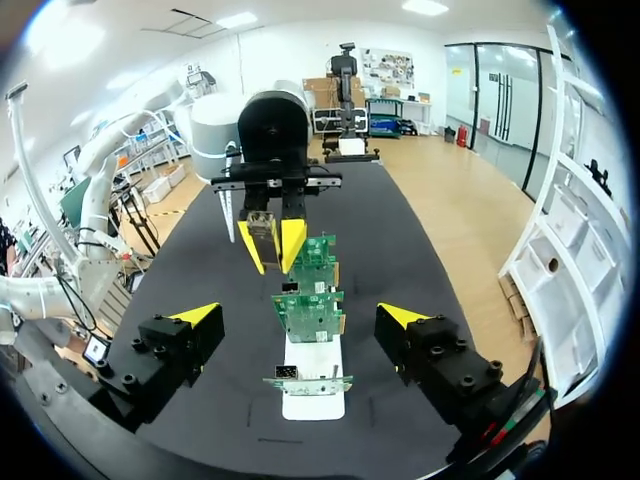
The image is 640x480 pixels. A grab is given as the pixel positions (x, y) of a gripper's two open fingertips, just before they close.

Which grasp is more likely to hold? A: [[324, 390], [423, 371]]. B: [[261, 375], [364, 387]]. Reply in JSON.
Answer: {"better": "B", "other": "finger_hits_object"}

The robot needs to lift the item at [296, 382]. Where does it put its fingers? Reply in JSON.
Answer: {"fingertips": [[312, 360], [312, 398]]}

